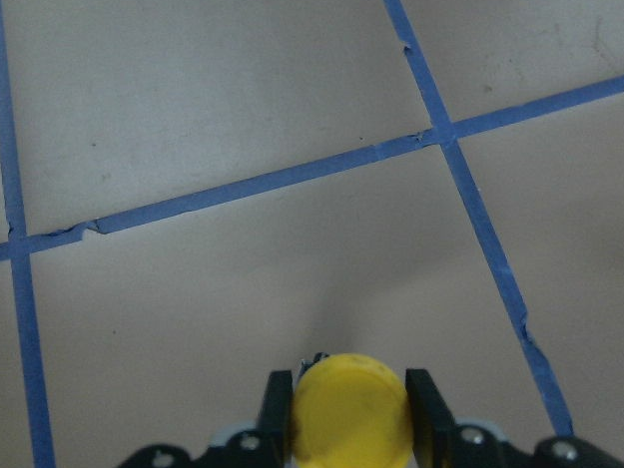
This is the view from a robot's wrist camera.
Question: I want to know how far the surface at (472, 378) is from the camera. (in inches)
Answer: 8.9 inches

Question: I want to know how far the surface at (461, 104) is from the camera. (in inches)
Answer: 10.4 inches

Question: I want to know how far the surface at (305, 296) is from the camera. (in inches)
Answer: 9.4 inches

Question: I want to know how far the surface at (474, 25) is from the camera. (in inches)
Answer: 10.9 inches

Question: I want to know how far the surface at (226, 153) is from the camera. (in inches)
Answer: 10.3 inches

Question: I want to know how far the surface at (157, 219) is from the camera. (in inches)
Answer: 10.0 inches

Question: Depth of the surface at (130, 133) from the viewer (inches)?
Answer: 10.6 inches

Question: Next, the distance between the surface at (130, 133) and the surface at (461, 104). (in inches)
Answer: 7.5 inches

